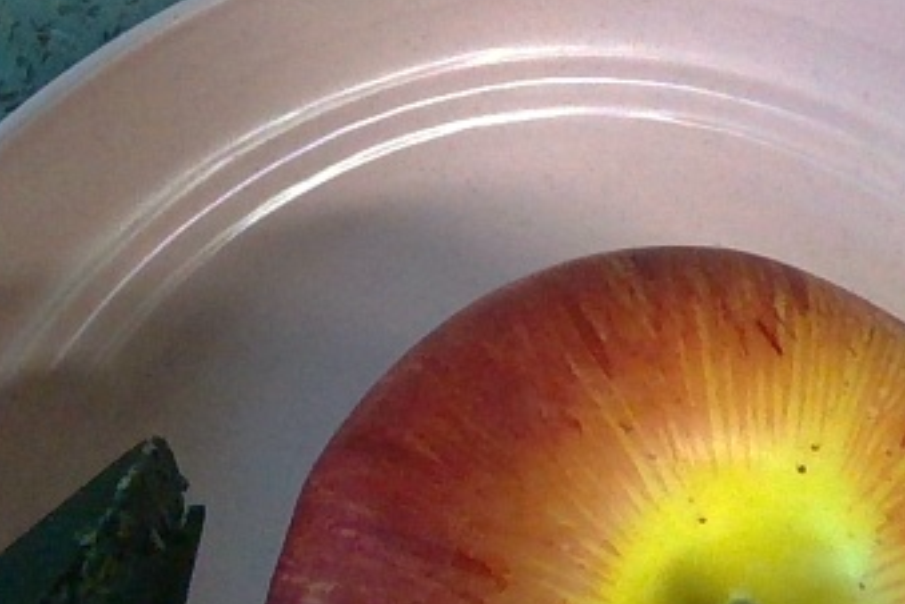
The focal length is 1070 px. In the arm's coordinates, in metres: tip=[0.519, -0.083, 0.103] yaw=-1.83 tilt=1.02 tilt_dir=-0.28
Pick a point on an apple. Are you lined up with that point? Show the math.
Apple: pixel (679, 559)
Spot straight below the gripper: (609, 453)
Error right in the picture ≈ 0.001 m
Error up in the picture ≈ -0.014 m
Picture right, in the arm's axes = (cos(yaw), sin(yaw)) = (cos(-1.83), sin(-1.83)) = (-0.256, -0.967)
Picture up, in the arm's axes = (-sin(yaw), cos(yaw)) = (0.967, -0.256)
Move = error right × picture right + error up × picture up = 0.001 × (-0.256, -0.967) + (-0.014) × (0.967, -0.256) = (-0.014, 0.003) m
Goal = tip + move = (0.519, -0.083) + (-0.014, 0.003) = (0.505, -0.080) m
Length of the move = √((-0.014)² + 0.003²) = 0.014 m
Lined up (within 0.02 m)? 0.014 < 0.02, so yes
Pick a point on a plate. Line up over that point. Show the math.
Plate: pixel (404, 118)
Spot straight below the gripper: (609, 453)
Error right in the picture ≈ -0.024 m
Error up in the picture ≈ 0.055 m
Picture right, in the arm's axes = (cos(yaw), sin(yaw)) = (cos(-1.83), sin(-1.83)) = (-0.256, -0.967)
Picture up, in the arm's axes = (-sin(yaw), cos(yaw)) = (0.967, -0.256)
Move = error right × picture right + error up × picture up = -0.024 × (-0.256, -0.967) + 0.055 × (0.967, -0.256) = (0.059, 0.009) m
Goal = tip + move = (0.519, -0.083) + (0.059, 0.009) = (0.578, -0.074) m
Length of the move = √(0.059² + 0.009²) = 0.060 m
Lined up to begin with (within 0.02 m)? 0.060 ≥ 0.02, so no
